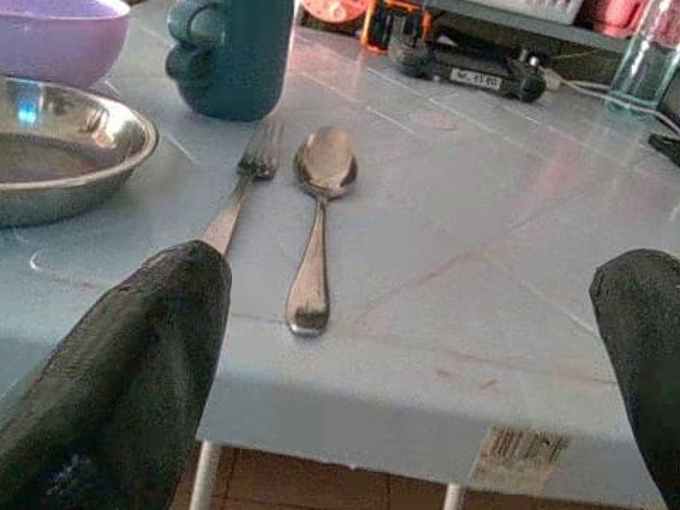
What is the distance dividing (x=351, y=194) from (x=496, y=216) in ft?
0.319

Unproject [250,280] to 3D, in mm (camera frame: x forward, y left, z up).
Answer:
(255, 38, -11)

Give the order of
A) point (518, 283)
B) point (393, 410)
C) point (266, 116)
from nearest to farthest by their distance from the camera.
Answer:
point (393, 410)
point (518, 283)
point (266, 116)

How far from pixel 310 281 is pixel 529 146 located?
13.91 inches

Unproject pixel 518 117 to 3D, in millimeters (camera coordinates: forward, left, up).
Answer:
(621, -197, 151)

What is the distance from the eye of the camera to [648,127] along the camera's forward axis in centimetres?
71.6

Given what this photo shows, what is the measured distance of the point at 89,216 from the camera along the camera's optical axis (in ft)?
0.894

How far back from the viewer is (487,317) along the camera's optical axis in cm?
27.0

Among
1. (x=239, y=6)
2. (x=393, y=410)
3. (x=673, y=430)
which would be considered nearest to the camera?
(x=673, y=430)

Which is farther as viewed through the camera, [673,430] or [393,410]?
[393,410]

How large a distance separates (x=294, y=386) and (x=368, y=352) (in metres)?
0.036

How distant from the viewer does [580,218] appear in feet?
1.317

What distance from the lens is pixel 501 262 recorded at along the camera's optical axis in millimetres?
319

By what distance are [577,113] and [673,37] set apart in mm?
160

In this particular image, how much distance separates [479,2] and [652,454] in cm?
84.7

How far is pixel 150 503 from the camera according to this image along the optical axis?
72 mm

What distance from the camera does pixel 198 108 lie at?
0.408 meters

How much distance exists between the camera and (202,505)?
75.3 centimetres

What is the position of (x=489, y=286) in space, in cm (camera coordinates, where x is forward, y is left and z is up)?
(29.4, -7.8, -1.6)

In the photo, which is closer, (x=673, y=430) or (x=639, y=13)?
(x=673, y=430)

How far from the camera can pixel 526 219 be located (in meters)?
0.378

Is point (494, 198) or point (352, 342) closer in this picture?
point (352, 342)

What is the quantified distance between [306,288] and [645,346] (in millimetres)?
179
